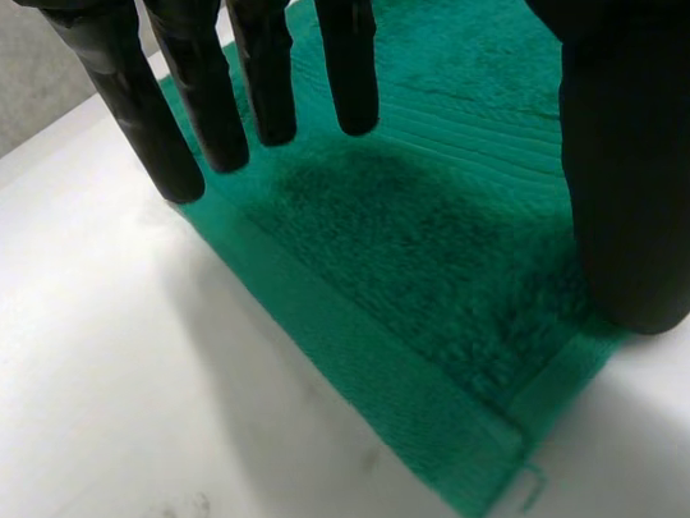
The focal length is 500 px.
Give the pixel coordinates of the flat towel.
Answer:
(426, 234)

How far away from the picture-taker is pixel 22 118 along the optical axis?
0.547 meters

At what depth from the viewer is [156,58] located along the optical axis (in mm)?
569

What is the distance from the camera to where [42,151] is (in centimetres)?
50.6

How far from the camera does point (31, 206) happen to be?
42.6cm
